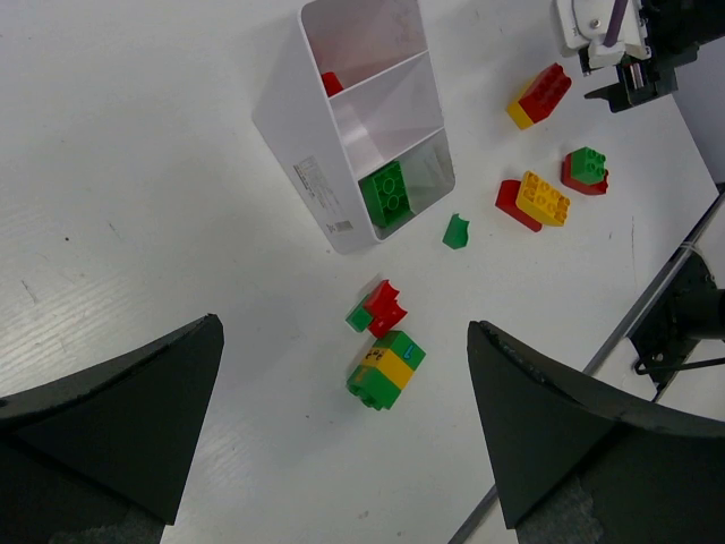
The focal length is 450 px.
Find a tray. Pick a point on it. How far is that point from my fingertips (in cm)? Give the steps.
Where the fingertips would meet: at (343, 327), depth ≈ 14.9 cm
Tray: at (297, 145), depth ≈ 32.6 cm
Forward = object depth - fingertip depth = 32.6 - 14.9 = 17.7 cm
Right of the fingertips ≈ -4.1 cm
Down from the fingertips ≈ -11.3 cm
Straight-line distance = sqrt(forward^2 + right^2 + down^2) = sqrt(17.7^2 + (-4.1)^2 + (-11.3)^2) = 21.4 cm
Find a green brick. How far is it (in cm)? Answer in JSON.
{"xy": [386, 194], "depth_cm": 37.3}
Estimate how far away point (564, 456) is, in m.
0.081
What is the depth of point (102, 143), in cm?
31.2
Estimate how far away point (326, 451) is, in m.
0.361
